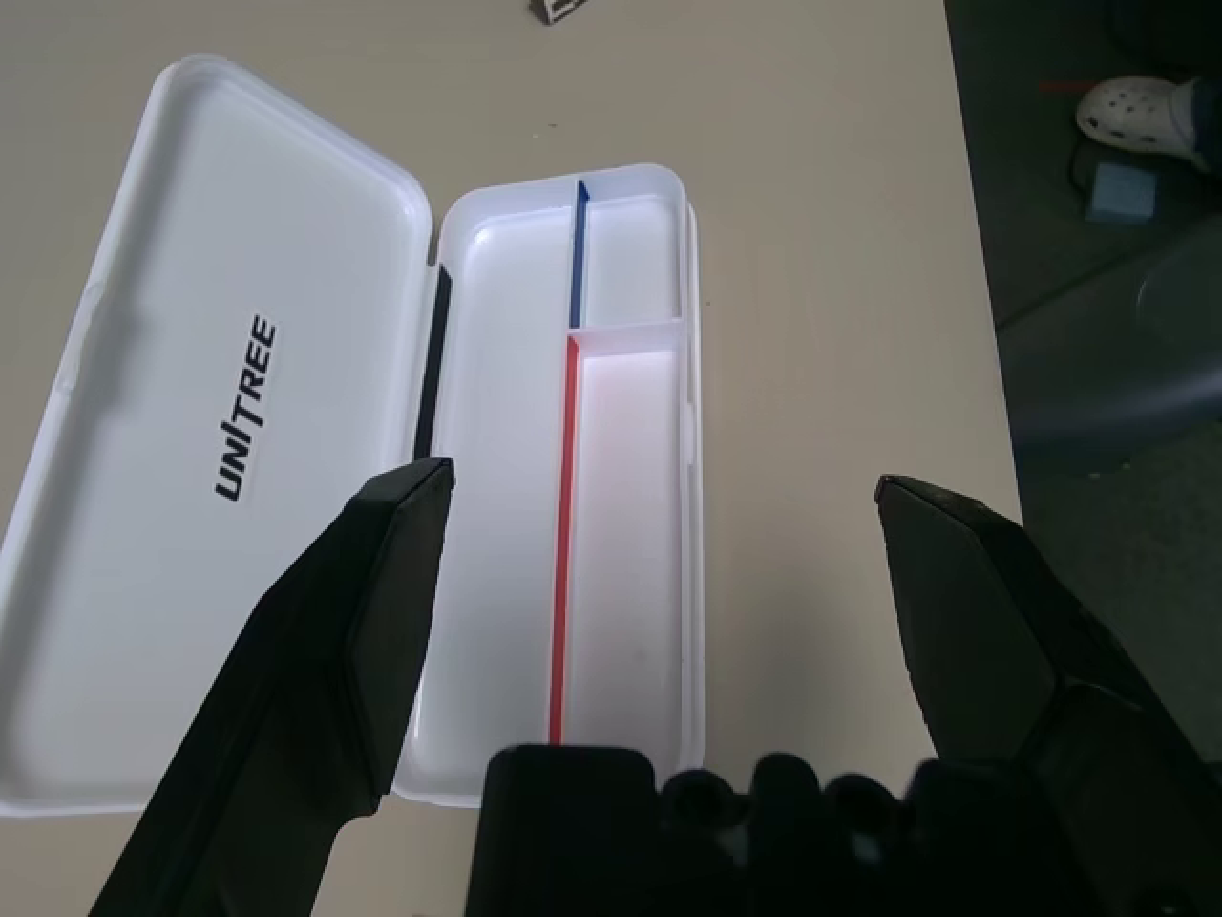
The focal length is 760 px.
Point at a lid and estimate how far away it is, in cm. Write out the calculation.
Location: (239, 377)
Edges: (108, 809), (326, 124)
Size in the image = √((326 − 108)² + (809 − 124)²) = 719 px
True size ≈ 19.8 cm
Depth = focal length × true size ÷ size in the image = 760 × 19.8 ÷ 719 = 20.9 cm
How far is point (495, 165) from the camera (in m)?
0.288
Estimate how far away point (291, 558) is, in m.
0.205
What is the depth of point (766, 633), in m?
0.203
